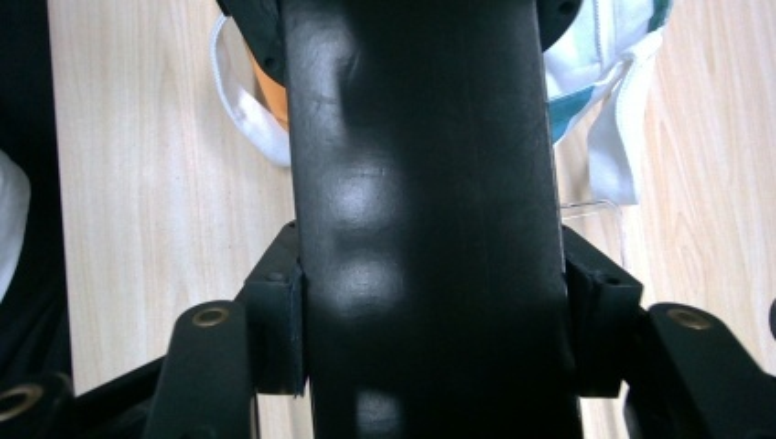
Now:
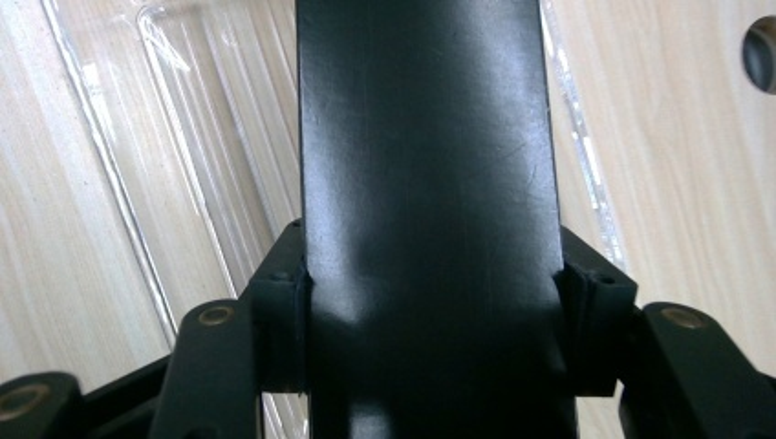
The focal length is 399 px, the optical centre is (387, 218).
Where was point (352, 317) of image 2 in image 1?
moved
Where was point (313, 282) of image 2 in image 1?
moved
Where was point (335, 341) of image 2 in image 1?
moved
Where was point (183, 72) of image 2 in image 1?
hidden
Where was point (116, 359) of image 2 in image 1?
out of view
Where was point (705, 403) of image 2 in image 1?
on the gripper
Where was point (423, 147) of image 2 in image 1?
moved
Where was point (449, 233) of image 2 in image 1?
moved
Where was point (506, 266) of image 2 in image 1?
moved
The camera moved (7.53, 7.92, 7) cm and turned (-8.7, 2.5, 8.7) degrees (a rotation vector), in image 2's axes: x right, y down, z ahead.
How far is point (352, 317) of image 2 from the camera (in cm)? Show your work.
In image 1: it moved, so can't triangulate
Depth by eye ≈ 7.5 cm
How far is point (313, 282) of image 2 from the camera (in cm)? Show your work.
In image 1: it moved, so can't triangulate
Depth by eye ≈ 7.6 cm
